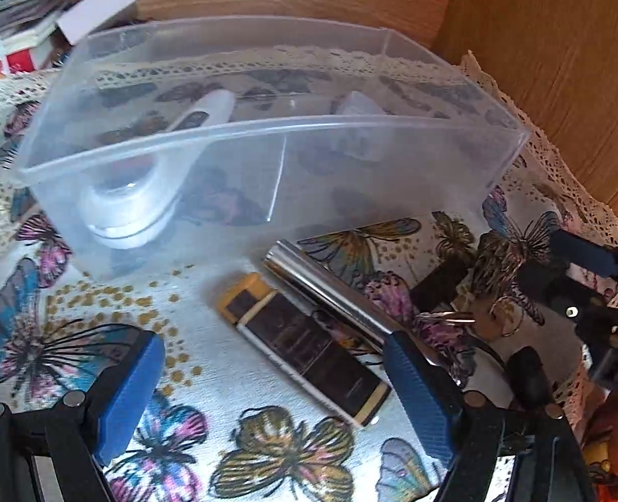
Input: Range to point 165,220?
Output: 0.104 m
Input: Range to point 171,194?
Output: 0.095 m
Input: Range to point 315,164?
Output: 0.110 m
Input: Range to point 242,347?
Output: 0.119 m
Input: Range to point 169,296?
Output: 0.122 m
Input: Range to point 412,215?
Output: 0.184 m
